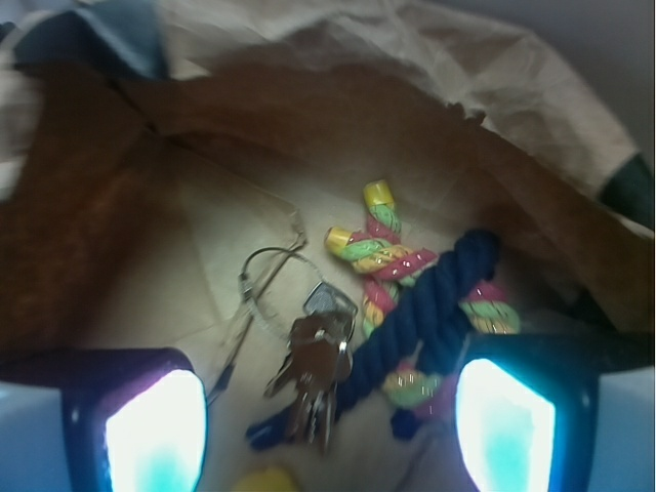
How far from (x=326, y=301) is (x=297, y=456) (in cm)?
7.4

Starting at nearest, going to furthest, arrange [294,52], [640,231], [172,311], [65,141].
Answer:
[640,231]
[294,52]
[65,141]
[172,311]

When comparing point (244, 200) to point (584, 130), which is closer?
point (584, 130)

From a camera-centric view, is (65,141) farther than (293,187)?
No

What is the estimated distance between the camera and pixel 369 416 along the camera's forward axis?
15.9 centimetres

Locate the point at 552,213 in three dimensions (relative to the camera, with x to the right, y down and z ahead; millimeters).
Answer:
(82, -13, 111)

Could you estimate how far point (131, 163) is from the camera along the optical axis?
0.572 ft

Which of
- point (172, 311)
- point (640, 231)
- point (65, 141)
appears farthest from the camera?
point (172, 311)

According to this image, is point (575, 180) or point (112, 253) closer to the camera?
point (575, 180)

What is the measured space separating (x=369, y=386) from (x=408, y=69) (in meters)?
0.119

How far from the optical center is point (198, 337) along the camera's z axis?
0.165 metres

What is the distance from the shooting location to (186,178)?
18.1cm

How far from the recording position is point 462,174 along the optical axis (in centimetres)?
15.3

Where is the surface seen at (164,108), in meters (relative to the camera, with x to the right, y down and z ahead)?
(-0.066, -0.064, 0.148)

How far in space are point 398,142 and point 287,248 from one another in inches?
2.88

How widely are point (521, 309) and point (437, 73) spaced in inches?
4.84

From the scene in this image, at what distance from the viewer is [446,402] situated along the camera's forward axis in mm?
137

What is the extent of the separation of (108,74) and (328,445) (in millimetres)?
166

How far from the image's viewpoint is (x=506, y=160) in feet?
0.369

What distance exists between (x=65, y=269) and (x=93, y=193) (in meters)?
0.041

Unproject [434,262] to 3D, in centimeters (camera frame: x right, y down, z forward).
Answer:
(5.3, 0.5, 14.4)

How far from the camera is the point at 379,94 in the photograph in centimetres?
12.5

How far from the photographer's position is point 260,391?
161 millimetres
